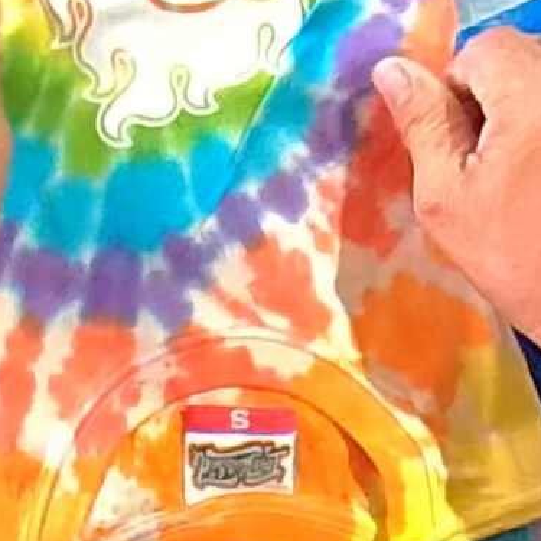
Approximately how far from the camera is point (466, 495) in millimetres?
399

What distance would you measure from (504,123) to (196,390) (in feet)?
0.55

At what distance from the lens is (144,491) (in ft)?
1.32

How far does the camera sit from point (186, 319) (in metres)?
0.41

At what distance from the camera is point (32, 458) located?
1.327 feet

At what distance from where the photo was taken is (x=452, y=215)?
0.36 m

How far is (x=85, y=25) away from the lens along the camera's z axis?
404mm

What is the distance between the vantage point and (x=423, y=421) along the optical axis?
403mm

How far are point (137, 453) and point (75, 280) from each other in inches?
3.18

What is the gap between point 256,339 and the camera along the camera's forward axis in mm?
406

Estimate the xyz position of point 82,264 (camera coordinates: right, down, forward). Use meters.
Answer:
(-0.082, -0.002, 0.412)

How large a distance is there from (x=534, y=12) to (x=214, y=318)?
0.632ft

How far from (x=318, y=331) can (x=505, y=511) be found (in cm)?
11.2

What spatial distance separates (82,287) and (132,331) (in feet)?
0.09

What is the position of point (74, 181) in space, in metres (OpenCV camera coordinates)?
(-0.086, -0.038, 0.417)

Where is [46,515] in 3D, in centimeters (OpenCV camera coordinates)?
(-9.8, 10.7, 40.0)

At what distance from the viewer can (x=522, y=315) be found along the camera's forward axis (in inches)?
13.65

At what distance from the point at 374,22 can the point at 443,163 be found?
0.07 m
